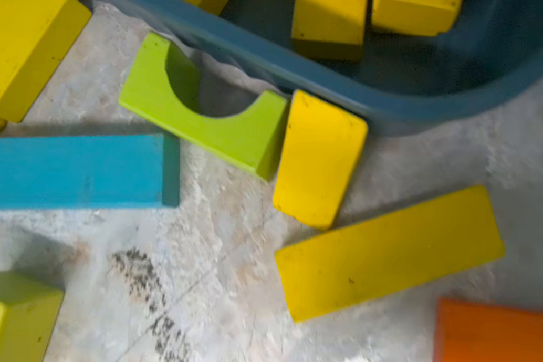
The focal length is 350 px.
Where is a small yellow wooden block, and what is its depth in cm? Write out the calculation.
Position in the image: (374, 259)
Opposite edges: (283, 287), (494, 220)
Size in the image = √((494 − 283)² + (287 − 220)²) = 221 px
Physical size ≈ 8.9 cm
Depth = focal length × physical size / size in the image = 350 × 8.9 / 221 = 14.1 cm
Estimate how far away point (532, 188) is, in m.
0.158
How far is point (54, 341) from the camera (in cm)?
16.0
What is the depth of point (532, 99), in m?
0.160
